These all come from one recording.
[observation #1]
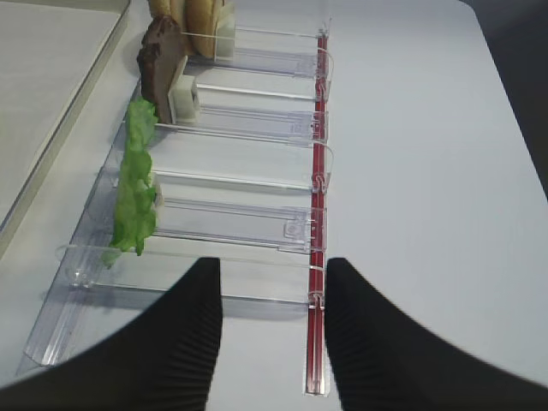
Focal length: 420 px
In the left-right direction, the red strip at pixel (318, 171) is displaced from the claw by 0.04 metres to the right.
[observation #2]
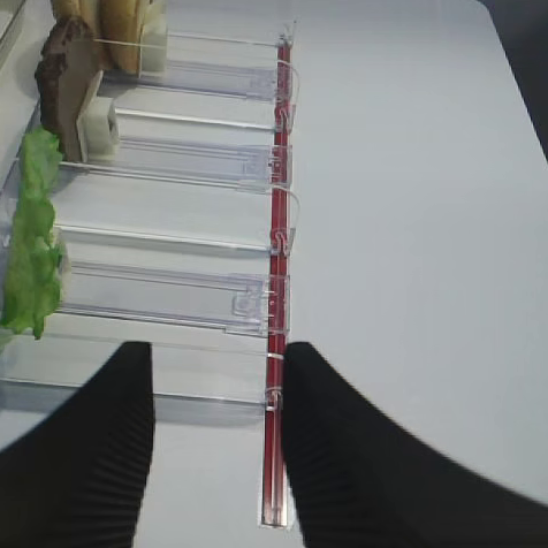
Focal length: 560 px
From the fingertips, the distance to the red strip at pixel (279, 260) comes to 0.24 metres.
